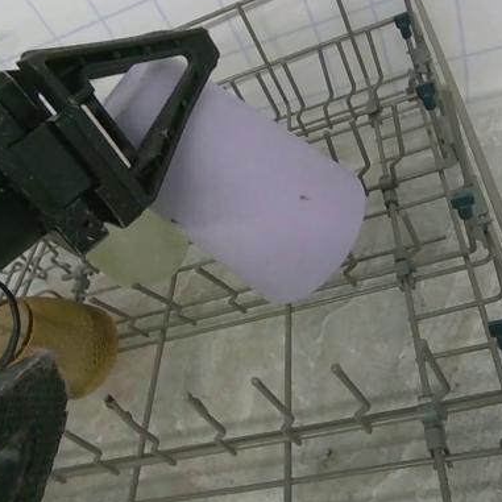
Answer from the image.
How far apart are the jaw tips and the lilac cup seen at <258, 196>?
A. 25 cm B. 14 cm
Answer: B.
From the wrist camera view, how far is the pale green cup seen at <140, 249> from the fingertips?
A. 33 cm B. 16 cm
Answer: A.
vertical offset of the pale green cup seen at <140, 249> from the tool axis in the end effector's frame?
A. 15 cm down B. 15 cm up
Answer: A.
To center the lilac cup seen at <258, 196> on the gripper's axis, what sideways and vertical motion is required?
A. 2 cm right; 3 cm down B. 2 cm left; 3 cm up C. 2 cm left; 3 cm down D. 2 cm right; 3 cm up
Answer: C.
